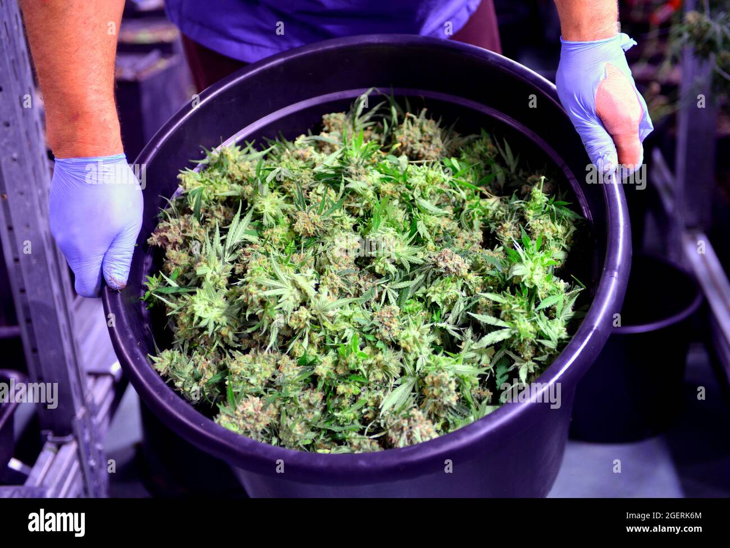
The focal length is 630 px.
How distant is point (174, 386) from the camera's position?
2.67 ft

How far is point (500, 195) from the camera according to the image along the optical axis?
0.98m

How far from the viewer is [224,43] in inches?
43.9

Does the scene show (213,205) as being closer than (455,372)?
No

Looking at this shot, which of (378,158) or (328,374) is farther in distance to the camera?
(378,158)

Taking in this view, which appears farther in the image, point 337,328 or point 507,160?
point 507,160

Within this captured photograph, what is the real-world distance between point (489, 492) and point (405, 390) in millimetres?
172

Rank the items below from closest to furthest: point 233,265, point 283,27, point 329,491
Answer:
point 329,491, point 233,265, point 283,27

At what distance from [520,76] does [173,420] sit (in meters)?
0.66

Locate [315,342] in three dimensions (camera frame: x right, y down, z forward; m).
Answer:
(-0.06, 0.09, 0.80)

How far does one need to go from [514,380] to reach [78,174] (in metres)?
0.64

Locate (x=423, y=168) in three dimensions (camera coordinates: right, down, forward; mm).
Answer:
(88, -157, 938)

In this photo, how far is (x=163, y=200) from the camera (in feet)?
3.17

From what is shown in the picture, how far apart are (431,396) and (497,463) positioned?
4.5 inches

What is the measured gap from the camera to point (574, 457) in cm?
151

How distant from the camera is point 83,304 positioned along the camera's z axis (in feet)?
5.69

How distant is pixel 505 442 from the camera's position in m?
0.68

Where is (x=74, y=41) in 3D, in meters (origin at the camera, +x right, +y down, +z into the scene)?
(-0.37, -0.30, 0.80)

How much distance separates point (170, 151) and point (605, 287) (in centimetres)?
64

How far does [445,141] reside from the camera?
102 cm

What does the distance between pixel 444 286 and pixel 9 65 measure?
815mm

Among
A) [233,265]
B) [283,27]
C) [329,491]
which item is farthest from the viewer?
[283,27]

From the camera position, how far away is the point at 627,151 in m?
0.89
